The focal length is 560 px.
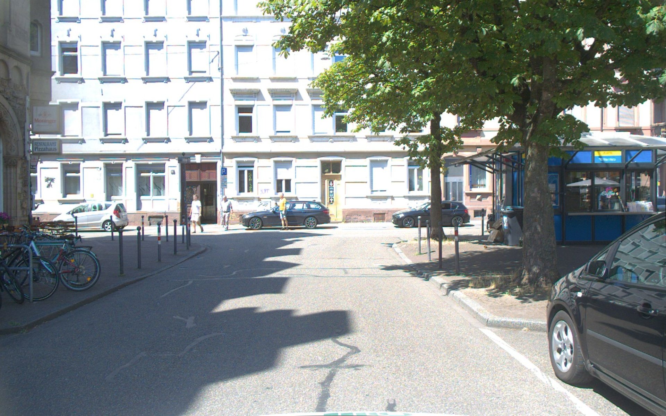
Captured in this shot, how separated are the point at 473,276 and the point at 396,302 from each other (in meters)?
2.27

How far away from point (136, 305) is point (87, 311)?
0.74 metres

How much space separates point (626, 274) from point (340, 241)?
16594 millimetres

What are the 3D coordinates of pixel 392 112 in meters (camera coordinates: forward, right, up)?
(18.91, 1.81, 2.98)

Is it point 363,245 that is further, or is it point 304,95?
point 304,95

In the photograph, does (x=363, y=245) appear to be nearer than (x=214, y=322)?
No

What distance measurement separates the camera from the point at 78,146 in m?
34.7

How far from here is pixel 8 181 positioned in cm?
1528

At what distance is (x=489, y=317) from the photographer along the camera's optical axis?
24.3 ft

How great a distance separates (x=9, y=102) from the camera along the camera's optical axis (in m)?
15.0

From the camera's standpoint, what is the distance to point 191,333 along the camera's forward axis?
269 inches

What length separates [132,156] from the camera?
114ft

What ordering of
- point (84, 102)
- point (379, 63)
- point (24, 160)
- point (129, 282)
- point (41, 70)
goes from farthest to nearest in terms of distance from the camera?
point (84, 102)
point (41, 70)
point (24, 160)
point (129, 282)
point (379, 63)

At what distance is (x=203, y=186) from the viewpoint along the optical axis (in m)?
41.8

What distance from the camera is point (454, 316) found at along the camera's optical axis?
7.77 meters

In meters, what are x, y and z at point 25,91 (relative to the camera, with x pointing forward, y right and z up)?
(15.84, -8.84, 3.04)

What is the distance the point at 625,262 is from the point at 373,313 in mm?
4075

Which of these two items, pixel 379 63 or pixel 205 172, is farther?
pixel 205 172

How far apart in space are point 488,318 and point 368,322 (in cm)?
158

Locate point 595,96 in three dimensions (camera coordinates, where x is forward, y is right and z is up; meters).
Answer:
(11.04, 5.07, 2.03)

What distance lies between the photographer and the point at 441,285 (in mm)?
10242

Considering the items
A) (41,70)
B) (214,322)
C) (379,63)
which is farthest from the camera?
(41,70)

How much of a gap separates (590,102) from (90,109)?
32.2m
